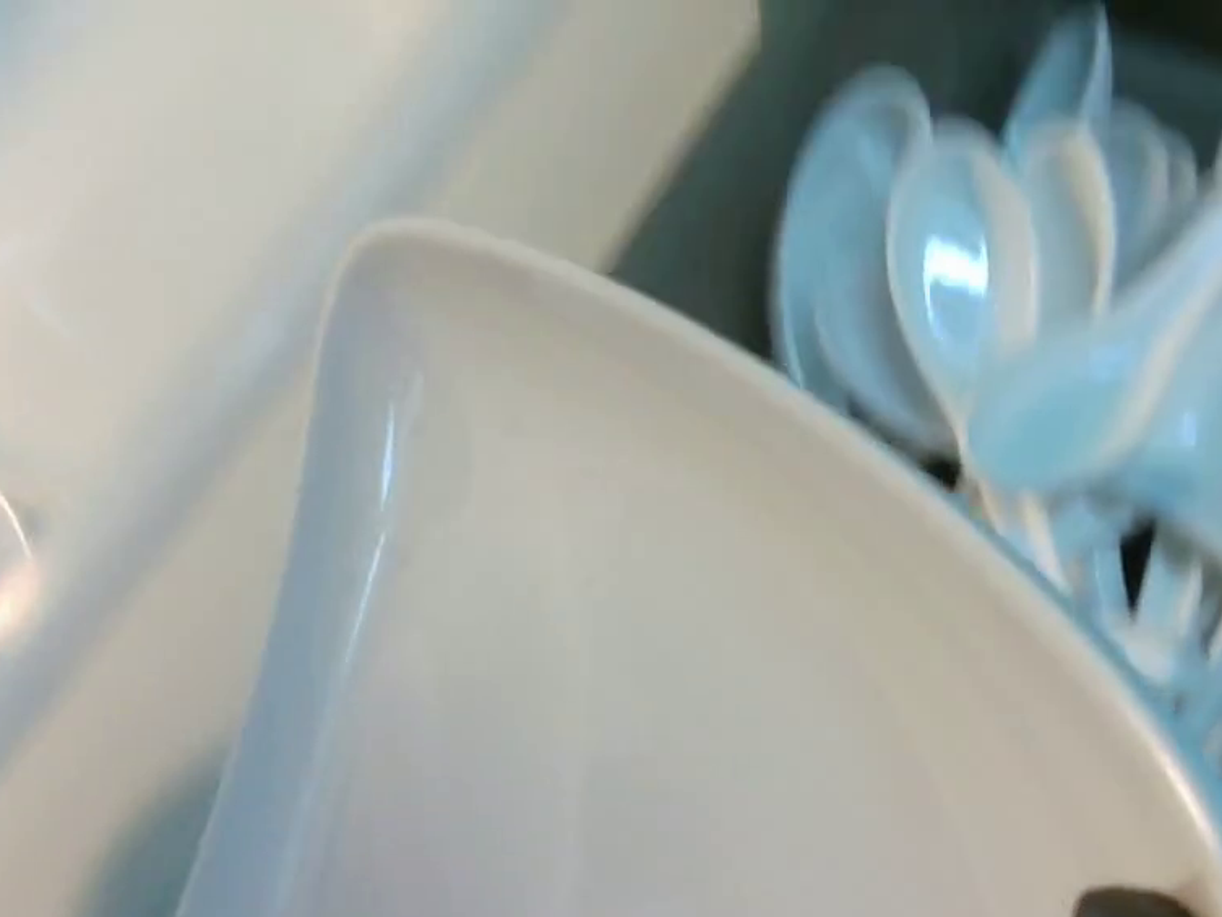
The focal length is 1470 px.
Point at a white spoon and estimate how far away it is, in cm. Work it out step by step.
Position in the image: (872, 119)
Opposite edges: (782, 213), (878, 242)
Size in the image = √((878 - 782)² + (242 - 213)²) = 100 px
True size ≈ 2.8 cm
Depth = focal length × true size / size in the image = 1470 × 2.8 / 100 = 41.2 cm
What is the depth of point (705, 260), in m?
0.40
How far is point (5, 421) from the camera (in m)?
0.54
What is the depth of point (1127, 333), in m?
0.39
